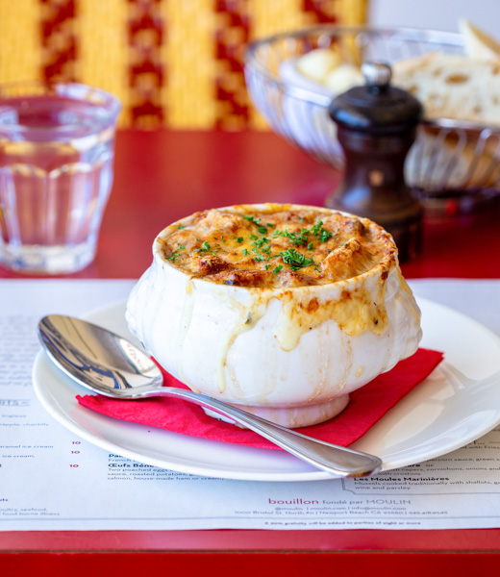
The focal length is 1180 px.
Length of the straight line joining the black pepper grinder at (378,157) and the red paper napkin at (229,433)? Use a full sentence.
Answer:
The actual distance between the black pepper grinder at (378,157) and the red paper napkin at (229,433) is close to 274 mm.
Can u tell how long the melted cheese crust is
Use a full sentence.
Answer:
Measured end to end, the melted cheese crust is approximately 100 mm.
Is the red paper napkin or the black pepper grinder the larger object? Use a full sentence.
Answer:
Size-wise, of the black pepper grinder and the red paper napkin, the bigger one is the red paper napkin.
